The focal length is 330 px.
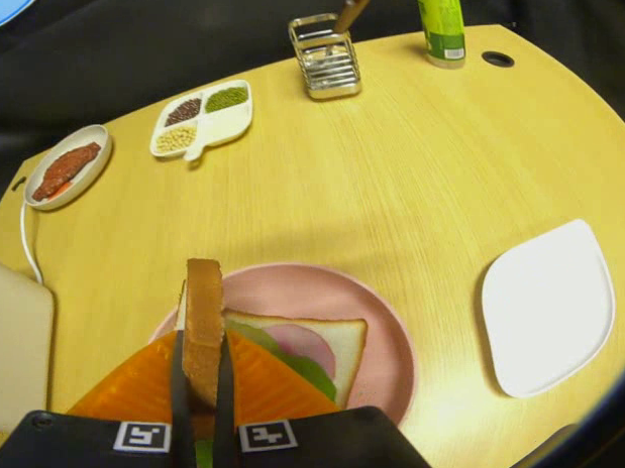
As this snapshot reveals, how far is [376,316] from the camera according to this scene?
0.742ft

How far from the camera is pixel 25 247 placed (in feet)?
1.091

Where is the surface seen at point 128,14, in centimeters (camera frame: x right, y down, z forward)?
(-28.9, -45.0, 39.3)

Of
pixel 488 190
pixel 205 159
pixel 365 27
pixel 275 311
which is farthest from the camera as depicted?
pixel 365 27

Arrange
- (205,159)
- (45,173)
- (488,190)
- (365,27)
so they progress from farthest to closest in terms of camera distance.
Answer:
(365,27) > (45,173) > (205,159) > (488,190)

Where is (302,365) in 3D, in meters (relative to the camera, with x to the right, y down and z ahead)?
(-0.001, 0.097, 0.200)

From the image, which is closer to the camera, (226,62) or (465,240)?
(465,240)

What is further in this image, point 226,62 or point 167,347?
point 226,62

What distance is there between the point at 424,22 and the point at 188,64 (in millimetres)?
440

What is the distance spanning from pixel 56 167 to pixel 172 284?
43.0cm

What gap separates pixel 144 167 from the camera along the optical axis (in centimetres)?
42.3

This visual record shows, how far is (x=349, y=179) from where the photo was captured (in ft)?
1.074

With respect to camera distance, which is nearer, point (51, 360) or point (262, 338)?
point (262, 338)

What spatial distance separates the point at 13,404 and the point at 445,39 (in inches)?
27.77

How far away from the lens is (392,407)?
7.29 inches

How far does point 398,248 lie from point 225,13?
0.531 m

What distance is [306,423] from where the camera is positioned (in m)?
0.077

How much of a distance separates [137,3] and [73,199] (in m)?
0.423

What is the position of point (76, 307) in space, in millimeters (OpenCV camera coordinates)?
(-245, 100, 283)

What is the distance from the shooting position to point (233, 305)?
25.0cm

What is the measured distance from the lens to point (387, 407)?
187mm

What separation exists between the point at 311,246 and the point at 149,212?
8.23 inches

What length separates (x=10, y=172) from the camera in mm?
614
